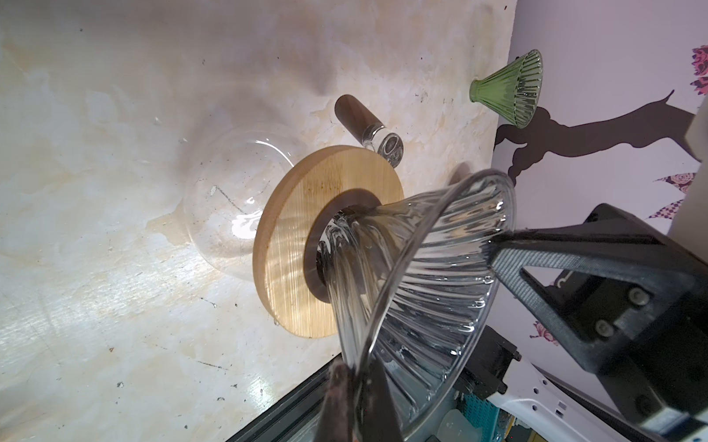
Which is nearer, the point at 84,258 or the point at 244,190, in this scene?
the point at 84,258

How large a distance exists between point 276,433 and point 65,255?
280 mm

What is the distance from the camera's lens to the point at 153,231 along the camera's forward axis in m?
0.20

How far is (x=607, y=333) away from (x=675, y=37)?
0.53 metres

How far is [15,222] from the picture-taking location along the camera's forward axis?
154mm

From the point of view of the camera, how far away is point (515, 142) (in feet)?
2.01

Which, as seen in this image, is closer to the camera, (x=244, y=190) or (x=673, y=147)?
(x=244, y=190)

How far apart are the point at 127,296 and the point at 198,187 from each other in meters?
0.08

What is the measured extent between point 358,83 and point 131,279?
0.804 feet

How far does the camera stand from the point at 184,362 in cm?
24.2

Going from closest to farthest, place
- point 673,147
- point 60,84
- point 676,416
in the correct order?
point 676,416
point 60,84
point 673,147

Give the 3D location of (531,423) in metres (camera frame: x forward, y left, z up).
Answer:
(0.375, -0.224, -0.239)

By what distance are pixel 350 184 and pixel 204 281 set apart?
0.16 m

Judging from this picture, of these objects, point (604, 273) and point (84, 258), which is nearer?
point (604, 273)

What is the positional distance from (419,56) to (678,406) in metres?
0.34

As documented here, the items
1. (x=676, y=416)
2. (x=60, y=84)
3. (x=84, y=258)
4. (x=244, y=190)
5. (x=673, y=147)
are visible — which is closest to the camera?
(x=676, y=416)

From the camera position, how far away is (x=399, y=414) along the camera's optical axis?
0.15m

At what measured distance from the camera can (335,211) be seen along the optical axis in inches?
5.68

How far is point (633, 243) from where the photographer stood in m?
0.14

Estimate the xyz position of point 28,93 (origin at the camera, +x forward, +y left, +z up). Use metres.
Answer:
(0.145, 0.163, 0.059)

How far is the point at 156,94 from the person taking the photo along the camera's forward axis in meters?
0.18

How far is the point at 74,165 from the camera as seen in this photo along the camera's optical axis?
16.4 centimetres

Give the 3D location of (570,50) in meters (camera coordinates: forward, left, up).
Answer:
(0.505, -0.376, 0.278)
